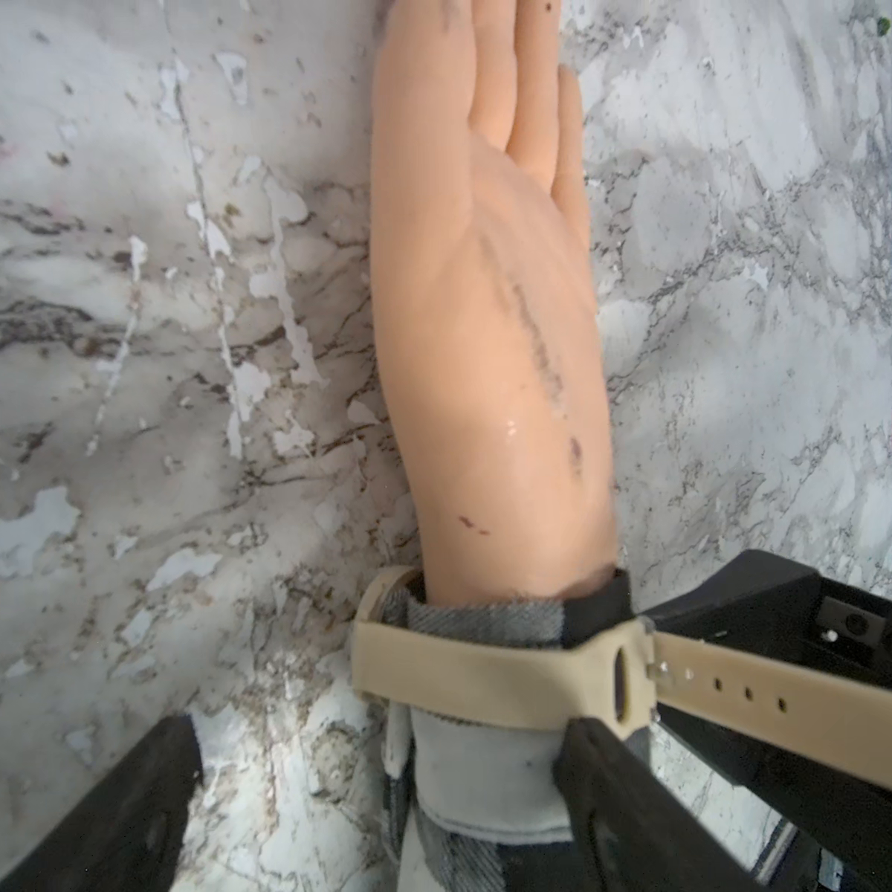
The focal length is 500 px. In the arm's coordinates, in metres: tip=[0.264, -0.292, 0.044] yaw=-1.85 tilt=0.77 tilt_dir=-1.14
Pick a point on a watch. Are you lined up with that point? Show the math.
Watch: pixel (490, 679)
Spot straight below the gripper: (296, 677)
Offset right in the image ≈ 0.018 m
Offset up in the image ≈ 0.009 m
Image right, in the arm's axes = (cos(yaw), sin(yaw)) = (cos(-1.85), sin(-1.85)) = (-0.276, -0.961)
Image up, in the arm's axes = (-sin(yaw), cos(yaw)) = (0.961, -0.276)
Move = offset right × image right + offset up × image up = 0.018 × (-0.276, -0.961) + 0.009 × (0.961, -0.276) = (0.004, -0.020) m
Goal = tip + move = (0.264, -0.292) + (0.004, -0.020) = (0.268, -0.312) m
Length of the move = √(0.004² + (-0.020)²) = 0.02040 m
Lined up (within 0.02 m)? 0.02040 ≥ 0.02, so no
